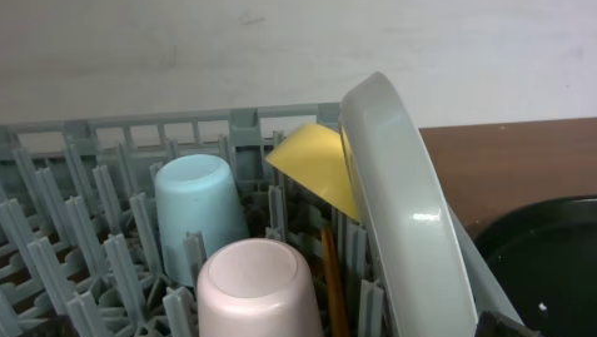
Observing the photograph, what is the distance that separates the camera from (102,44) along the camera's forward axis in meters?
0.557

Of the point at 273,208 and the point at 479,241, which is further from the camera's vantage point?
the point at 479,241

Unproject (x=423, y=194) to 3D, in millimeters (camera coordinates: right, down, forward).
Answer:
(48, 10, 159)

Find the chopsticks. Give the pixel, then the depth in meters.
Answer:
(338, 316), 0.251 meters

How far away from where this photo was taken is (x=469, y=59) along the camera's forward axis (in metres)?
0.590

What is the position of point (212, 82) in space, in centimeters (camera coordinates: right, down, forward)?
(-12.6, -12.4, 58.9)

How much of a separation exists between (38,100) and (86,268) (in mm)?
355

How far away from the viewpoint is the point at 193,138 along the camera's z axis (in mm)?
447

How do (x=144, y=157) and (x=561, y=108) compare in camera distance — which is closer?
(x=144, y=157)

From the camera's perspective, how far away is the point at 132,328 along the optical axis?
0.285 meters

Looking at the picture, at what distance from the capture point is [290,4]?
548mm

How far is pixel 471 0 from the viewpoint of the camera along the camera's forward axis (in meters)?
0.555

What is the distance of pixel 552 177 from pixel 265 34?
0.398 meters

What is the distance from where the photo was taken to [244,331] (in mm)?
179

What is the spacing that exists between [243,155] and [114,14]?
0.919 ft

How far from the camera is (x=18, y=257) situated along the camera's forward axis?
0.352 meters

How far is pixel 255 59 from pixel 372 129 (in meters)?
0.433

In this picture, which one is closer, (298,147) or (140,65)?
(298,147)
